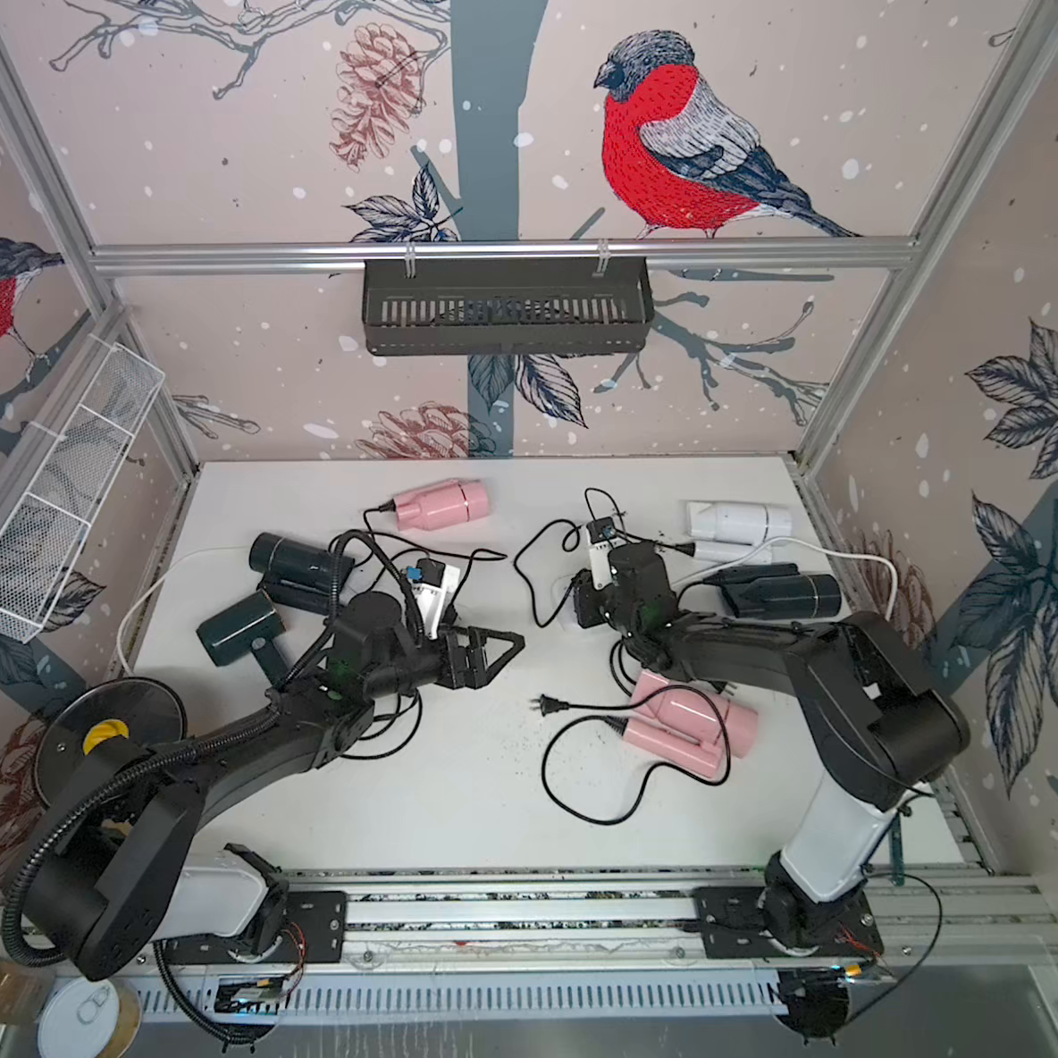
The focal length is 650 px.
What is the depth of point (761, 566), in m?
1.047
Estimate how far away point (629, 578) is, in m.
0.769
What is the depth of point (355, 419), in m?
1.206
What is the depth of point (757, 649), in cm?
58.9
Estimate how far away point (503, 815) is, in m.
0.836
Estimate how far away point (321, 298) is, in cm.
101.5
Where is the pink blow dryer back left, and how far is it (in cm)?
(435, 507), 108.8 cm
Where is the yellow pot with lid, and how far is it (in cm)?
(98, 731), 75.5 cm
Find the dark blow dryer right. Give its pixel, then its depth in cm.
(780, 592), 96.8 cm
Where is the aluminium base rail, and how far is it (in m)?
(480, 918), 0.761 m
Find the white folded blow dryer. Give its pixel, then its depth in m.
(723, 531), 1.064 m
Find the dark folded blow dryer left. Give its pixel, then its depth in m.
(306, 577), 1.012 m
